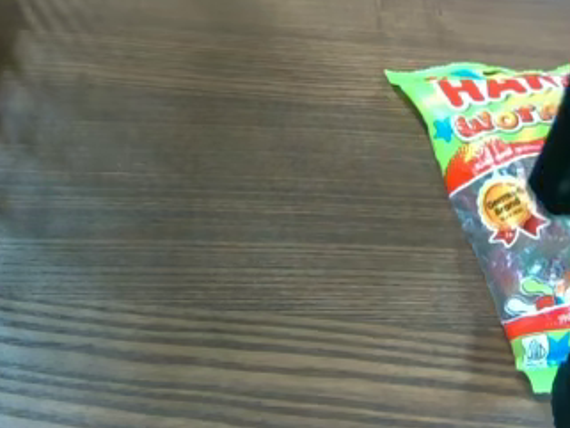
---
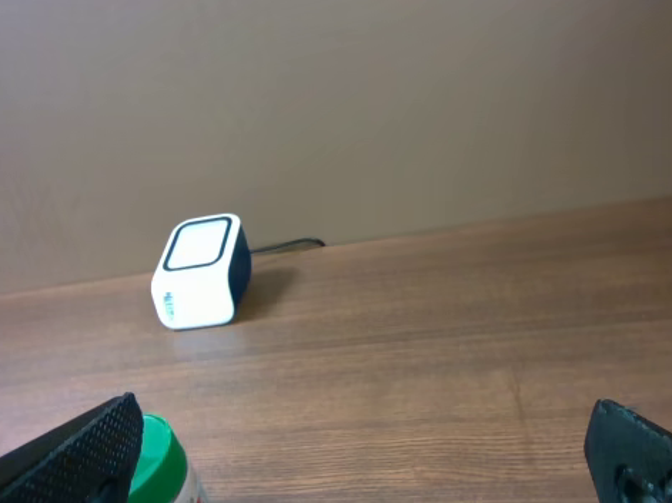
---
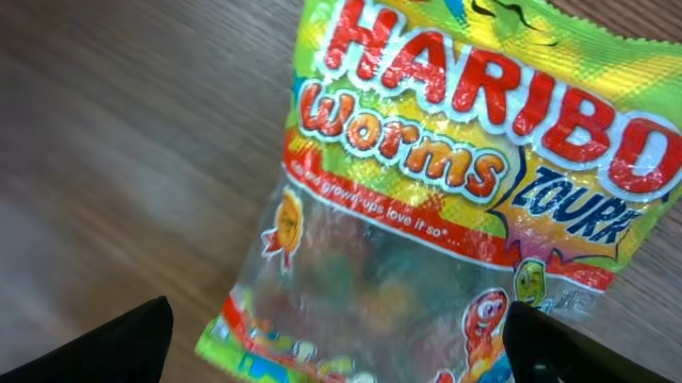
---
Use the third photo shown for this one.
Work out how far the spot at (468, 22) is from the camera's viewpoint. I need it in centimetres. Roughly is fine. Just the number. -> 10
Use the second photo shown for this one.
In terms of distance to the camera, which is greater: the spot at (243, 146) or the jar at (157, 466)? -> spot at (243, 146)
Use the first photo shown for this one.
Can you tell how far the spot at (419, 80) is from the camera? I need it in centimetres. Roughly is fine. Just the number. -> 30
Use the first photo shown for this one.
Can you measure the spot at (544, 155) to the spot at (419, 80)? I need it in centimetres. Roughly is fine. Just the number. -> 12
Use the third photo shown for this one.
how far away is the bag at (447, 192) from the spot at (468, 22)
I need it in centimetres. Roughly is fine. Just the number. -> 5
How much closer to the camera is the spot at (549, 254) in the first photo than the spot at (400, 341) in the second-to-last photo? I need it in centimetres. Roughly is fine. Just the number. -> 18
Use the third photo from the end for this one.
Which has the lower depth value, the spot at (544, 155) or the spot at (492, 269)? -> spot at (544, 155)
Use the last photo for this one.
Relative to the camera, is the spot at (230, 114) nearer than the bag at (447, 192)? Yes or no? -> no
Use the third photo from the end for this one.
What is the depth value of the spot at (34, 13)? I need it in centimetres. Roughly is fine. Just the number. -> 32
